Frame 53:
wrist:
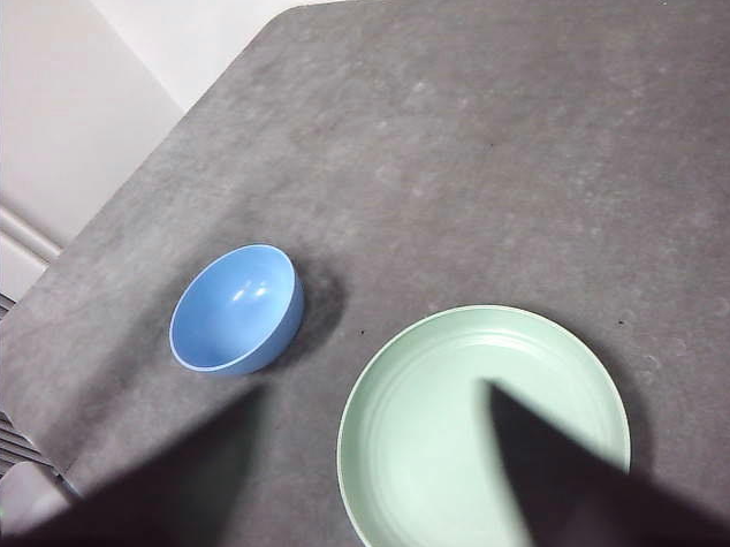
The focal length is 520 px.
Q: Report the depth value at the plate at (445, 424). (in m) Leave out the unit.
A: 0.383
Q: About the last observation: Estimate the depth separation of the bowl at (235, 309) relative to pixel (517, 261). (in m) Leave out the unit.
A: 0.090
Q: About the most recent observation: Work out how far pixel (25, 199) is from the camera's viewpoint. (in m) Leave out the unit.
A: 1.283
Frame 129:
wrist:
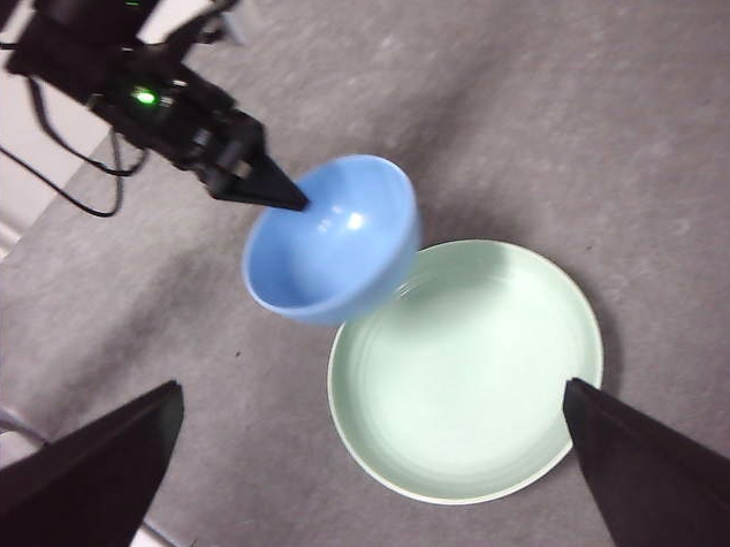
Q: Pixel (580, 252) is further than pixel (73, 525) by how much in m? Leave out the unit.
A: 0.315
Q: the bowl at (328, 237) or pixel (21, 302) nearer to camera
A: bowl at (328, 237)
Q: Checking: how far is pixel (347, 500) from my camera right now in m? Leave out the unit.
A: 0.374
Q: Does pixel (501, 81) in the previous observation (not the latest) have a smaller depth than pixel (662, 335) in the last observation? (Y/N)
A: N.
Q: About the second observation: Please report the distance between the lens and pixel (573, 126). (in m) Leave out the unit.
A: 0.465
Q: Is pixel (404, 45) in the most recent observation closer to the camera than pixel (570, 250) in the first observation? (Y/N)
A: N.
